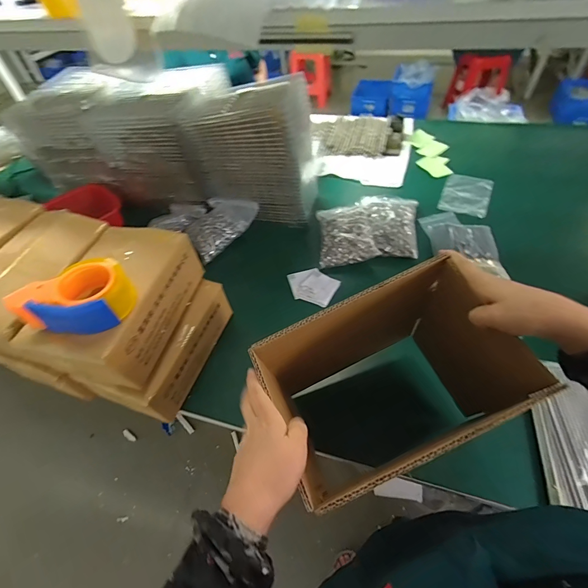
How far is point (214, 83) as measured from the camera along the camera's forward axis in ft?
3.131

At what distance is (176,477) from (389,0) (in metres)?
1.570

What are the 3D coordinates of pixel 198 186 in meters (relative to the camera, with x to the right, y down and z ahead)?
(-0.280, -0.316, 0.940)

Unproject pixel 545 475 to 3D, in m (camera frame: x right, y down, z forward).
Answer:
(0.396, 0.286, 0.502)

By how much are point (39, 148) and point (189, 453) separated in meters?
1.200

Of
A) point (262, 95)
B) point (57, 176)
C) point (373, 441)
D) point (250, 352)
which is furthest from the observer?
point (57, 176)

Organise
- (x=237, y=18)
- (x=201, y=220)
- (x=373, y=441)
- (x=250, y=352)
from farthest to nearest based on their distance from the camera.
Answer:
(x=201, y=220), (x=373, y=441), (x=237, y=18), (x=250, y=352)

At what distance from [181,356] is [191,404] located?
0.564 m

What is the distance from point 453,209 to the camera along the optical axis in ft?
3.118

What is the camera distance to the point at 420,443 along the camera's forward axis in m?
0.628

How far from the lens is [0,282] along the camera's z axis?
53.9 cm

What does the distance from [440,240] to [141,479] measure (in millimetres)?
1399

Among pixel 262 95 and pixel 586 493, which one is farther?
pixel 262 95

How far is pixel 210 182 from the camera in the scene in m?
0.921

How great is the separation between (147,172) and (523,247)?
142.8cm

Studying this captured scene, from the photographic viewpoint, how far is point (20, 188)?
1.269 m

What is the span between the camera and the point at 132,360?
491 mm

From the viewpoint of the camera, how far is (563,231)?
1117 millimetres

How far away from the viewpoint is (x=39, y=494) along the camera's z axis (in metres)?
1.561

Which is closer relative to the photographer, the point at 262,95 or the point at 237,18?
the point at 237,18

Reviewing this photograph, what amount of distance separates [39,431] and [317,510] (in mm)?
2039

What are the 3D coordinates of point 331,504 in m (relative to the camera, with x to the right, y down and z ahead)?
(0.033, 0.184, 0.280)

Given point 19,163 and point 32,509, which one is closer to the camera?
point 19,163
